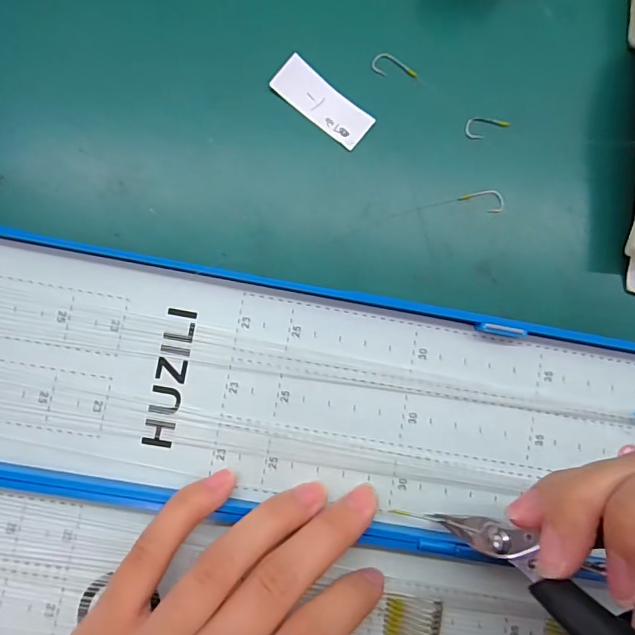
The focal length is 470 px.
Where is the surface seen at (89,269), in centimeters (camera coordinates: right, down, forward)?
(-8.7, -1.8, 17.9)

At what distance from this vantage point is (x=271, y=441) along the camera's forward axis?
0.180 meters

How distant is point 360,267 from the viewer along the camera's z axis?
0.657ft

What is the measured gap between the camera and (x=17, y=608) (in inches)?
6.56

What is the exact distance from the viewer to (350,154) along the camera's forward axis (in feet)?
0.675

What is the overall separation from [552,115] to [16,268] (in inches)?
9.42

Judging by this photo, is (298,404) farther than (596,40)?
No

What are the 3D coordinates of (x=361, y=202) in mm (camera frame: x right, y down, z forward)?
(19, -50, 204)

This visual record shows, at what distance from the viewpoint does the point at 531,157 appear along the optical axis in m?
0.215

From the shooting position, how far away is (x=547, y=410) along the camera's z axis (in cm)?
18.8

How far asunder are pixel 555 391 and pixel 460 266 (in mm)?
64

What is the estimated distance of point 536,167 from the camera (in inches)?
8.42

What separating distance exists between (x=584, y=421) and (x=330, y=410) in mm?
102

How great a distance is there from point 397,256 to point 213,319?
8.2cm

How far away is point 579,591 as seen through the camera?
0.446 ft

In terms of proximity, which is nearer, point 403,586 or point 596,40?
point 403,586

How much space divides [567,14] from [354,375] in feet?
0.671

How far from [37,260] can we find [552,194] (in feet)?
0.717

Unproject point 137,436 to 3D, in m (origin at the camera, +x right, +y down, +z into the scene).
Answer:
(-0.068, 0.045, 0.177)

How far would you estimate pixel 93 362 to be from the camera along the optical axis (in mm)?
178
